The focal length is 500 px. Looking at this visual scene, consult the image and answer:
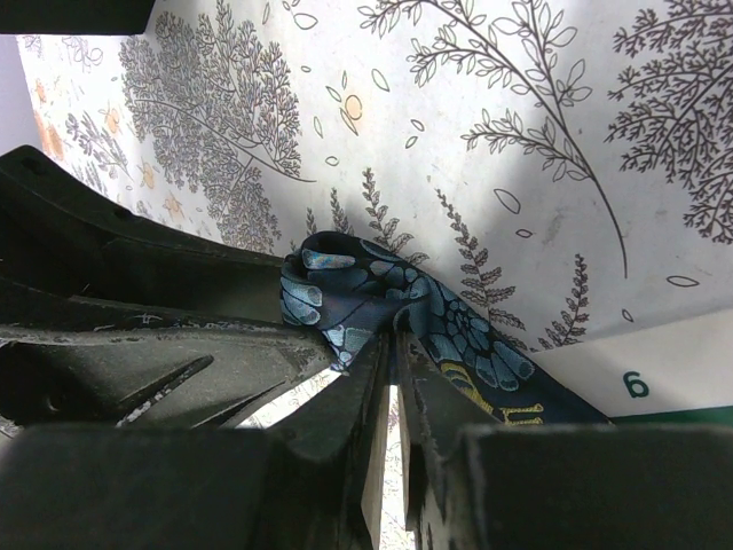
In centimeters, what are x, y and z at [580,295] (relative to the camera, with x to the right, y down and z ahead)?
(5.2, 0.5, 11.7)

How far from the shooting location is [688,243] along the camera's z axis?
0.315ft

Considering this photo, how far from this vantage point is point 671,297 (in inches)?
4.00

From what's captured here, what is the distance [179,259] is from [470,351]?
10.4cm

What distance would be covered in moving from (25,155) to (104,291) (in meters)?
0.053

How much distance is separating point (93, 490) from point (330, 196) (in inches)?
5.84

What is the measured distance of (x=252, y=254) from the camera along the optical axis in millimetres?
179

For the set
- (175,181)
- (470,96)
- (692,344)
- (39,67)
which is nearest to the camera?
(692,344)

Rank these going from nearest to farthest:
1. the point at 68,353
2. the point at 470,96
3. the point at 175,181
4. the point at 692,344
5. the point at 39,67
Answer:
the point at 692,344 → the point at 470,96 → the point at 68,353 → the point at 175,181 → the point at 39,67

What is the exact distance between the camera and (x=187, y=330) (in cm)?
14.2

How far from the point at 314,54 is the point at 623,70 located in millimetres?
96

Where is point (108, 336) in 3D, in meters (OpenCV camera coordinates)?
(-0.070, 0.017, 0.137)

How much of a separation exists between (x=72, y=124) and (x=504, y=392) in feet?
1.180

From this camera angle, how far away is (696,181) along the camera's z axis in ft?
0.301

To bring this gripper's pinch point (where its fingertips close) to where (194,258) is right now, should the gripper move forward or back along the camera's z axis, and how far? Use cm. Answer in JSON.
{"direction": "forward", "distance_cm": 2.6}

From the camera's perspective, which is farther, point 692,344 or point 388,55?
point 388,55

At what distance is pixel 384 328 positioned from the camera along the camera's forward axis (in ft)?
0.471

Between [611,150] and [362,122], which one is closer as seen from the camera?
[611,150]

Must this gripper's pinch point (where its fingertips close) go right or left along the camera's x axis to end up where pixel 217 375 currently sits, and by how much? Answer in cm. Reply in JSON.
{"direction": "left", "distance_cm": 5.3}

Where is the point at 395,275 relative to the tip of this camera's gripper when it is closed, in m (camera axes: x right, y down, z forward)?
(0.001, -0.020, 0.003)

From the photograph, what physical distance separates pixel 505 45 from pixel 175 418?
0.143m

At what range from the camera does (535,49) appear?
0.107m

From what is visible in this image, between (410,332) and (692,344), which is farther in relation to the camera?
(410,332)

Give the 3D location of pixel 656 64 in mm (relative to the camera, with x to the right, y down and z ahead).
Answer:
(55, -40, 91)

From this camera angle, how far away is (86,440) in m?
0.035

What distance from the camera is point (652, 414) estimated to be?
0.366ft

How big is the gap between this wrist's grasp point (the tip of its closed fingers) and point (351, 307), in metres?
0.017
